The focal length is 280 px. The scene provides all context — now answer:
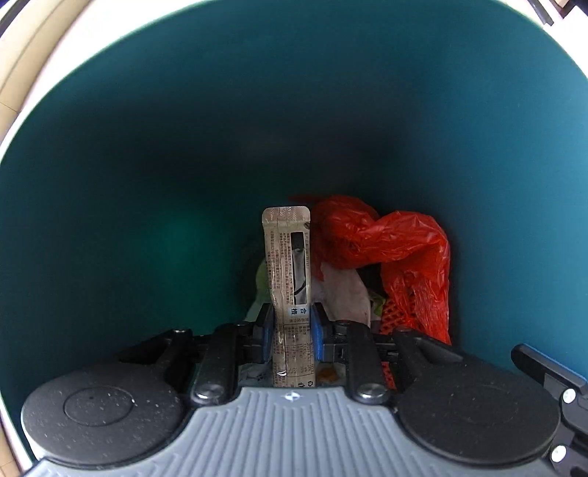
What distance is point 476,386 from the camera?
0.052 meters

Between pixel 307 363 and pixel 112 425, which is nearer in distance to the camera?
pixel 112 425

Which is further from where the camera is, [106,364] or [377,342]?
[377,342]

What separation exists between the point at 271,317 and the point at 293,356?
0.102 ft

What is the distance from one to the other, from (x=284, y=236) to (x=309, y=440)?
10.1 cm

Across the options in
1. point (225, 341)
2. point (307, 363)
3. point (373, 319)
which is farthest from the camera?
point (373, 319)

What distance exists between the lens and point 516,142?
82 mm

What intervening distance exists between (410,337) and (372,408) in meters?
0.042

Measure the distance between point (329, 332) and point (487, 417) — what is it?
6.8 cm

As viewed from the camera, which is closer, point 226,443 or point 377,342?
point 226,443

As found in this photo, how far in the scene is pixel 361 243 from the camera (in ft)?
0.609

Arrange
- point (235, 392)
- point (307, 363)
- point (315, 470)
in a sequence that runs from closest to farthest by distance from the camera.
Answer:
point (315, 470), point (235, 392), point (307, 363)

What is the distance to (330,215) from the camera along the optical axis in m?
0.192

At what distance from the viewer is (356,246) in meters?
0.190

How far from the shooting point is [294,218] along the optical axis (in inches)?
5.34

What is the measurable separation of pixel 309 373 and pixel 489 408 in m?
0.108

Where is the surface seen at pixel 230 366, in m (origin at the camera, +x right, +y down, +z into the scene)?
(-0.017, 0.036, 0.071)

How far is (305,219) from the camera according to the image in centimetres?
13.6

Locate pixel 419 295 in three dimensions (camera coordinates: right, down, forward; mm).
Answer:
(91, 39, 177)

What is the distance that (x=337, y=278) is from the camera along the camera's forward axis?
0.226 m

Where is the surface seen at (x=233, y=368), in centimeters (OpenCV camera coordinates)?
(-1.6, 3.6, 7.0)

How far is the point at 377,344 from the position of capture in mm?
91
